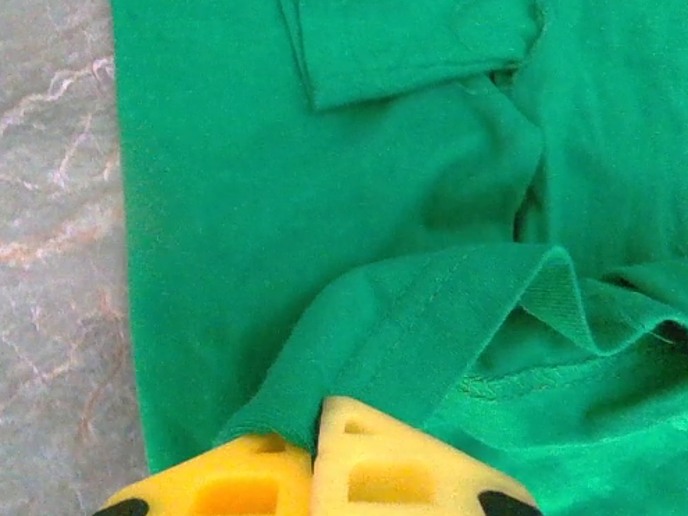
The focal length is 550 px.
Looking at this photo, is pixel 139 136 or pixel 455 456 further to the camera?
pixel 139 136

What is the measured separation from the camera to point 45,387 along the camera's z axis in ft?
0.501

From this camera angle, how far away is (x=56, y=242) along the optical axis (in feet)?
0.501

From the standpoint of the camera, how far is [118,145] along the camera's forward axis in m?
0.157

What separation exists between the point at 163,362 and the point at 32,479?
0.163 ft

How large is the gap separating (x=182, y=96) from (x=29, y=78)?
0.144ft

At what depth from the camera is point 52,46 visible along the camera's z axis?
0.494 feet

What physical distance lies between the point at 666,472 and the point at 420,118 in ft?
0.484

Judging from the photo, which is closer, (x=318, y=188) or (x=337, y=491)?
(x=337, y=491)

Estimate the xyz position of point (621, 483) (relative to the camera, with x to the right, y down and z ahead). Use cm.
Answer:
(9.3, 7.6, 19.4)

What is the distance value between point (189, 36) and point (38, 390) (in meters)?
0.112

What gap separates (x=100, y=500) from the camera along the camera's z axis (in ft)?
0.519

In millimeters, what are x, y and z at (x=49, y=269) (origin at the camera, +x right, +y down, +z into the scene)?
(-85, 3, 152)

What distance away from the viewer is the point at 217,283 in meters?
0.159

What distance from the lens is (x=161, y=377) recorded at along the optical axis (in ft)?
0.510

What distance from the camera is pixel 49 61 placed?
0.494 ft

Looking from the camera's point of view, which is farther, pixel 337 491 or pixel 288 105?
pixel 288 105

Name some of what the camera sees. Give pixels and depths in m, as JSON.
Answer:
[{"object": "green t-shirt", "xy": [328, 171], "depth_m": 0.166}]
